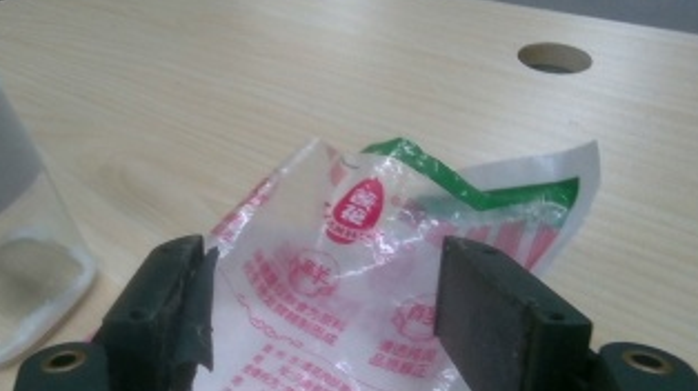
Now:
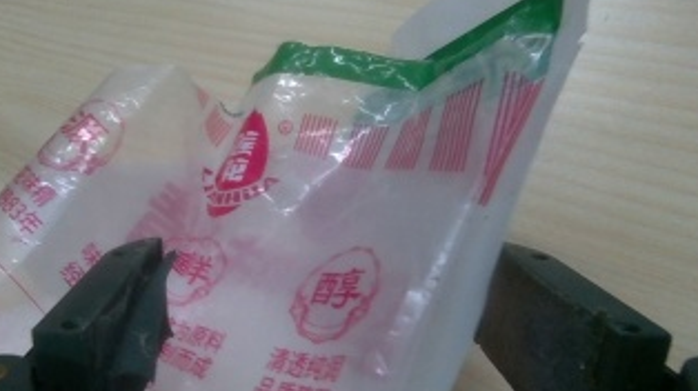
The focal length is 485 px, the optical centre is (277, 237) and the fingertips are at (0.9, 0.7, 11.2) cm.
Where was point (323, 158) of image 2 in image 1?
[412, 229]
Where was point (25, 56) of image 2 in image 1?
[146, 125]
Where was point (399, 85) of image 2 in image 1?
[468, 202]
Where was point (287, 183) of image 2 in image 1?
[388, 237]
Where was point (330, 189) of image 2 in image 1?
[416, 252]
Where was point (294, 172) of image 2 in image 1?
[393, 232]
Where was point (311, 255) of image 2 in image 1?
[405, 289]
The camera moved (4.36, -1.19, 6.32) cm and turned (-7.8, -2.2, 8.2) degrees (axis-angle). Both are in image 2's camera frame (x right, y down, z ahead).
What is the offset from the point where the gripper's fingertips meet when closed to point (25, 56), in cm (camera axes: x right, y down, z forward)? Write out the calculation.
In image 1: (146, 125)
Lens distortion: small
Corrected for the turn = (146, 125) rotated by (7.8, 2.2, -8.2) degrees = (141, 74)
Disparity in x = 141 − 25 = 116 px
Pixels from centre = 141 − 277 = -136 px
Depth = (focal length × move right − pixels from centre × move ahead) ÷ disparity = (485 × 4.36 − (-136) × 6.32) ÷ 116 = (2114.6 − (-859.52)) ÷ 116 = 2974.12 ÷ 116 = 25.6 cm
Right of the camera = (x − centre x) × depth ÷ focal length = (25 − 277) × 25.6 ÷ 485 = -13.3 cm
Down from the camera = (y − centre y) × depth ÷ focal length = (56 − 237) × 25.6 ÷ 485 = -9.6 cm
Offset = (right, down, depth) − fingertips = (-13.3, -9.6, 25.6) − (0.9, 0.7, 11.2) = (-14.2, -10.3, 14.4) cm
Between the fingers? no
